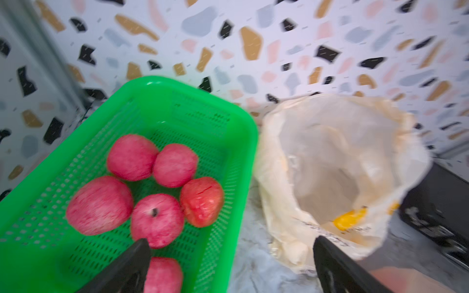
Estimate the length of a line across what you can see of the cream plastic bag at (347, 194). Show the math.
Actual size ≈ 31.0 cm
Edges: (325, 94), (362, 258)
Apparent size = √((362 - 325)² + (258 - 94)²) = 168 px
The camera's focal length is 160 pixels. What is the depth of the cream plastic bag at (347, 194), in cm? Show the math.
Depth = focal length · actual size / apparent size = 160 · 31.0 / 168 = 29.5 cm
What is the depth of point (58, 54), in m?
0.306
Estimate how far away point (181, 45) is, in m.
0.305
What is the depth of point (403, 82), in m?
0.391
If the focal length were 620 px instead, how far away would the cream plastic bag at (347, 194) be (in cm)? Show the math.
Depth = focal length · actual size / apparent size = 620 · 31.0 / 168 = 114.4 cm
